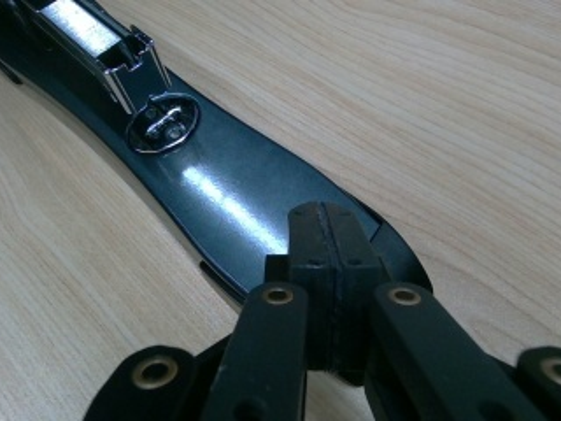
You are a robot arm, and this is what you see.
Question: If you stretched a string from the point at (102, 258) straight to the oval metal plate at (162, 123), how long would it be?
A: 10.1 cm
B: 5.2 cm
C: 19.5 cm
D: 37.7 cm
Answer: B

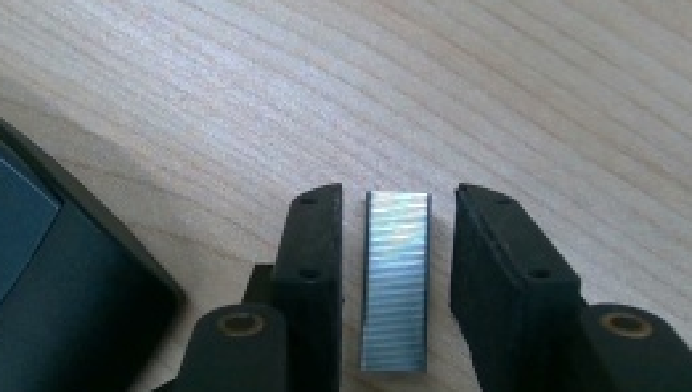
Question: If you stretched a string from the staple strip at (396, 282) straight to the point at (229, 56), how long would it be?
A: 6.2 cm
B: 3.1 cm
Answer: A

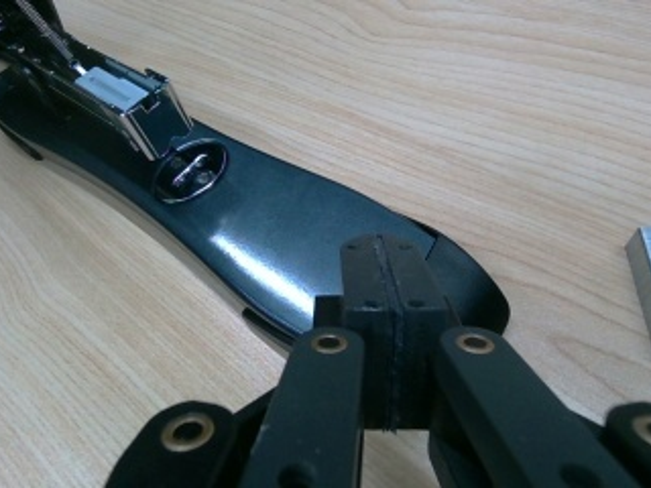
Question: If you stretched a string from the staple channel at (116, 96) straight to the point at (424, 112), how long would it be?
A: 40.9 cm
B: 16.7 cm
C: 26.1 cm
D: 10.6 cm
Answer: D

